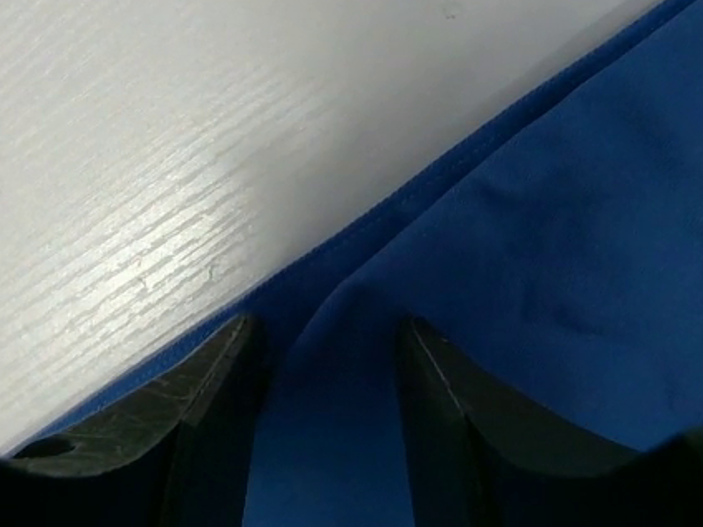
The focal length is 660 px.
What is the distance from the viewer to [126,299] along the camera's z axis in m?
0.151

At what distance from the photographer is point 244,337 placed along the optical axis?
0.127 m

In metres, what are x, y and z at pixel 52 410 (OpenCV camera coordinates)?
(-0.073, 0.036, 0.157)

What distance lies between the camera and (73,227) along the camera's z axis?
14.8 centimetres

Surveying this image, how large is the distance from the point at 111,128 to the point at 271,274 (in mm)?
48

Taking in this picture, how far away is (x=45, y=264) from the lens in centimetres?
14.9

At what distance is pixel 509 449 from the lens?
73mm

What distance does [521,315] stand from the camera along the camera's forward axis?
14.9 cm

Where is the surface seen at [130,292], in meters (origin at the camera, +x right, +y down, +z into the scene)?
(-0.052, 0.007, 0.151)

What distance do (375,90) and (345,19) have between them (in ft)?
0.054

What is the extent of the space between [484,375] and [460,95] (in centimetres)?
6.6

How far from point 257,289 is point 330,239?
2.0 centimetres

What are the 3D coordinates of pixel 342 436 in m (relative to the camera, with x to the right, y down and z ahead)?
(-0.002, 0.040, 0.154)

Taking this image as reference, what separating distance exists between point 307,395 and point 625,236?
0.080m

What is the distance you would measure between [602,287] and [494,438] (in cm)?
8.2

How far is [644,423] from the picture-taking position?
15.5 centimetres

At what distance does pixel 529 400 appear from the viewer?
9.3cm

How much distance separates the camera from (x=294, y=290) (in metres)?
0.147
